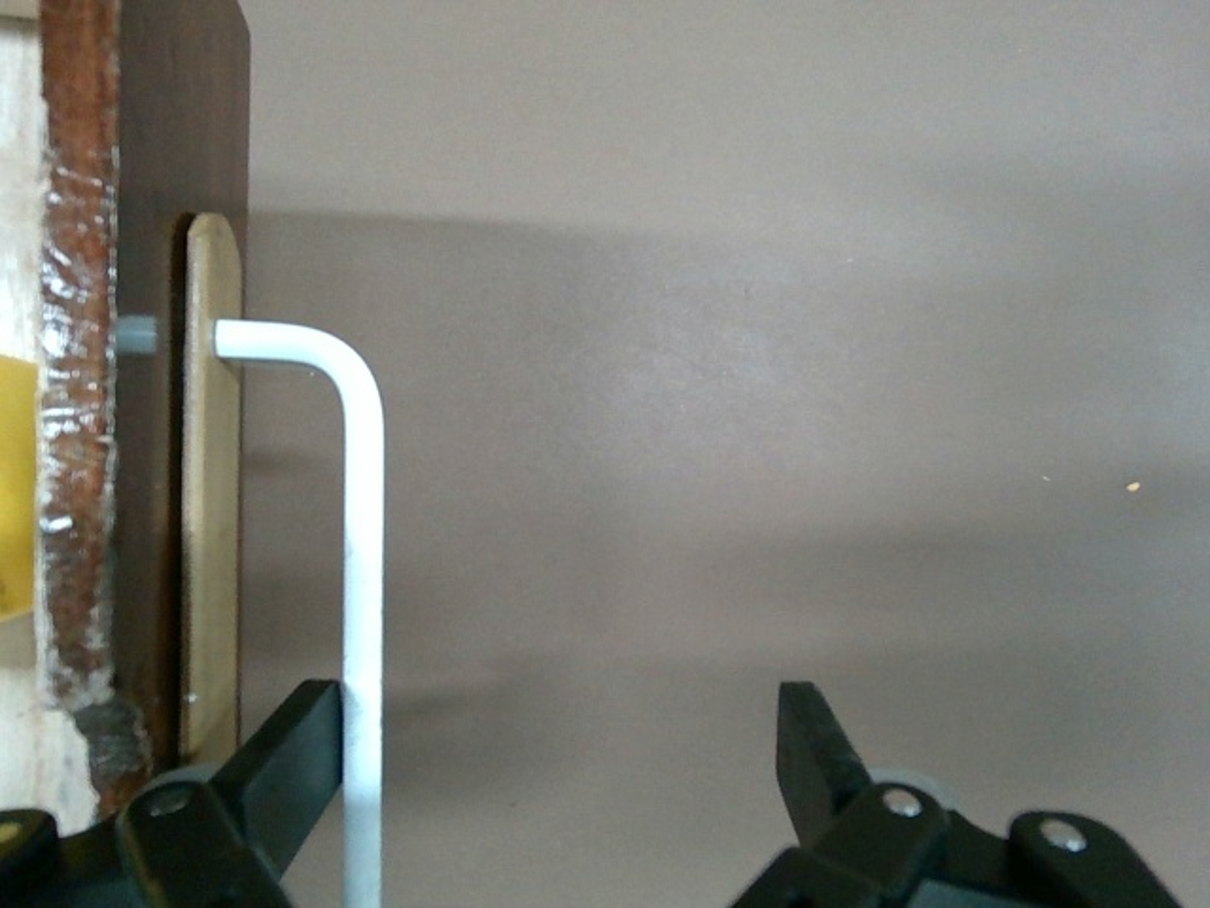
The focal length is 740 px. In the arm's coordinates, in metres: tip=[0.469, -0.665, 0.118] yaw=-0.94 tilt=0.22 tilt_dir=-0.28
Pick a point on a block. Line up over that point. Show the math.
Block: pixel (16, 490)
Where the gripper would land: (530, 639)
Gap right in the image ≈ -0.103 m
Gap up in the image ≈ 0.058 m
Image right, in the arm's axes = (cos(yaw), sin(yaw)) = (cos(-0.94), sin(-0.94)) = (0.590, -0.808)
Image up, in the arm's axes = (-sin(yaw), cos(yaw)) = (0.808, 0.590)
Move = gap right * image right + gap up * image up = -0.103 * (0.590, -0.808) + 0.058 * (0.808, 0.590) = (-0.014, 0.117) m
Goal = tip + move = (0.469, -0.665) + (-0.014, 0.117) = (0.455, -0.548) m
Distance to move = sqrt((-0.014)^2 + 0.117^2) = 0.118 m
Lined up before moving (within 0.02 m)? 0.118 >= 0.02, so no
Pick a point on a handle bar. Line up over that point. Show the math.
Handle bar: pixel (362, 566)
Where the gripper would land: (530, 639)
Gap right in the image ≈ -0.040 m
Gap up in the image ≈ 0.043 m
Image right, in the arm's axes = (cos(yaw), sin(yaw)) = (cos(-0.94), sin(-0.94)) = (0.590, -0.808)
Image up, in the arm's axes = (-sin(yaw), cos(yaw)) = (0.808, 0.590)
Move = gap right * image right + gap up * image up = -0.040 * (0.590, -0.808) + 0.043 * (0.808, 0.590) = (0.011, 0.058) m
Goal = tip + move = (0.469, -0.665) + (0.011, 0.058) = (0.480, -0.607) m
Distance to move = sqrt(0.011^2 + 0.058^2) = 0.059 m
Lined up before moving (within 0.02 m)? 0.059 >= 0.02, so no
